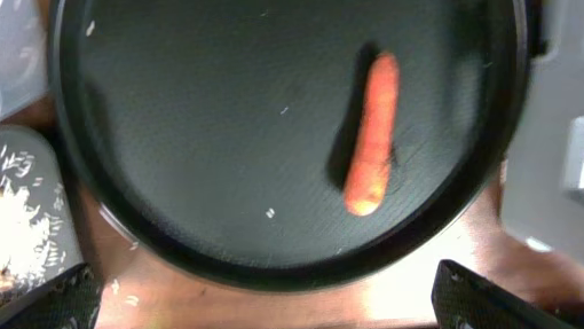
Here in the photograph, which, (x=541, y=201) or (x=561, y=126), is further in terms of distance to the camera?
(x=541, y=201)

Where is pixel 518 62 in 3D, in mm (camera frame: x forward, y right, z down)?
(295, 175, -79)

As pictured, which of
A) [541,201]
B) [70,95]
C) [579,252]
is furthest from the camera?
[541,201]

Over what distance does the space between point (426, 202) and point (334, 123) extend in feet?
0.38

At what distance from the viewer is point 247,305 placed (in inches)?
14.47

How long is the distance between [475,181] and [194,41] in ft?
0.86

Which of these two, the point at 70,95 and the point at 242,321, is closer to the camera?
the point at 70,95

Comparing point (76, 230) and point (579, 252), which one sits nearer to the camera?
point (579, 252)

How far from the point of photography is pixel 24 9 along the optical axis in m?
0.25

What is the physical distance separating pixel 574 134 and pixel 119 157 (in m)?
0.34

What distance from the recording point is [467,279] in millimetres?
84

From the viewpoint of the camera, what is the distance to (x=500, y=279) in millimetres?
395

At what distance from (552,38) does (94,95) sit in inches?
13.49

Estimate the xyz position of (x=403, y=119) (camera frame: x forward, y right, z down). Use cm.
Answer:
(31.5, 9.2, -3.7)

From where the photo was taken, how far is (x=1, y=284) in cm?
32.2

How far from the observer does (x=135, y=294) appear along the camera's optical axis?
34.7 centimetres

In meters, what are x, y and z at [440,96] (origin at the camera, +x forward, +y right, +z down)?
(0.312, 0.122, -0.056)

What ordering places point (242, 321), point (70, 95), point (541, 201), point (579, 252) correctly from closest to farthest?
point (70, 95) → point (579, 252) → point (541, 201) → point (242, 321)

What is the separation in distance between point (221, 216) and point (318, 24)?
0.18m

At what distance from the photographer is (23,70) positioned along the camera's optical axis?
0.26 meters

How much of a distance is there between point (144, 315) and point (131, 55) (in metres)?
0.25

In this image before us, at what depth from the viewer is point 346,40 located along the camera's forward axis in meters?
0.29

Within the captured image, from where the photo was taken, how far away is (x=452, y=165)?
0.34 metres
